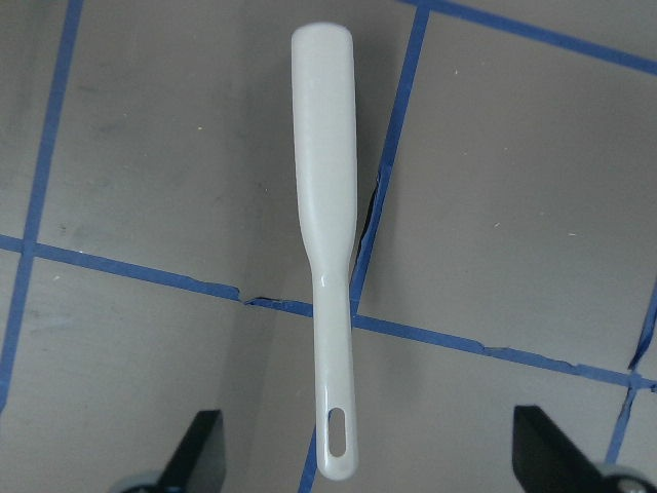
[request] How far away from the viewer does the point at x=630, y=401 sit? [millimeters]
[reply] about 384 millimeters
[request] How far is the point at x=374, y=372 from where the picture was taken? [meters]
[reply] about 0.367 meters
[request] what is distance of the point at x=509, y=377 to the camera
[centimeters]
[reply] about 37.4 centimeters
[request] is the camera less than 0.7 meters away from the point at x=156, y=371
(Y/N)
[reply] Y
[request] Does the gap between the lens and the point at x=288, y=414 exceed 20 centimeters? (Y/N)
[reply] Y
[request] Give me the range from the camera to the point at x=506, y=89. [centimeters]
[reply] about 35.0 centimeters
